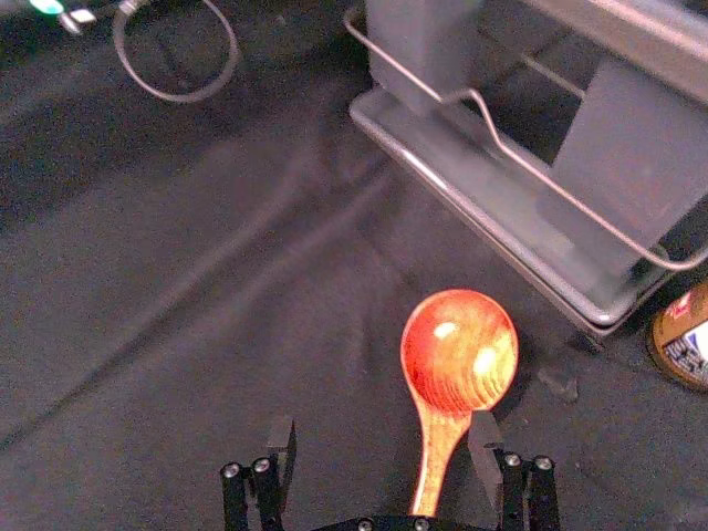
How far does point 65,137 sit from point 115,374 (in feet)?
0.739

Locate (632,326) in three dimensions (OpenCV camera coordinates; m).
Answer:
(0.164, 0.036, 0.255)

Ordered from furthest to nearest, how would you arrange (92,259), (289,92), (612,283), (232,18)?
(232,18) → (289,92) → (92,259) → (612,283)

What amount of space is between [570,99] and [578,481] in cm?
27.6

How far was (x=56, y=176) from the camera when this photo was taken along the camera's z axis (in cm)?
35.2

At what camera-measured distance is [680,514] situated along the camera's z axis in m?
0.213

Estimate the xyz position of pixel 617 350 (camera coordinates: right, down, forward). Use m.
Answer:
(0.153, 0.048, 0.249)

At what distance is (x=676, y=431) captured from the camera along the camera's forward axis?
0.746 ft

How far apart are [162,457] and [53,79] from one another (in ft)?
1.215

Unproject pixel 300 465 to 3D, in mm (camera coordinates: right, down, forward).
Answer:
(-29, 111, 241)

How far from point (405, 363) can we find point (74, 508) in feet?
0.677

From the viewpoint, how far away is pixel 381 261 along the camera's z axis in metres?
0.289

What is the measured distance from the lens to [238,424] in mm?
252

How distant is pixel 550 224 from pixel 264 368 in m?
0.190

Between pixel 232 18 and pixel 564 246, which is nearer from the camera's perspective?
pixel 564 246

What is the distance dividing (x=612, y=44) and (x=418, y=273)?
0.161m

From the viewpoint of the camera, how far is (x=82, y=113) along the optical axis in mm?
383

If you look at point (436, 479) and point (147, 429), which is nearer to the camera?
point (436, 479)

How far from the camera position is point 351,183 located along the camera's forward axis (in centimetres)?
32.2

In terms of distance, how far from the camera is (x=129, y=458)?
253 mm

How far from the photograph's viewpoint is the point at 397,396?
0.821 feet

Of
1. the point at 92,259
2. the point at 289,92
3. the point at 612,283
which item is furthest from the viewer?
the point at 289,92
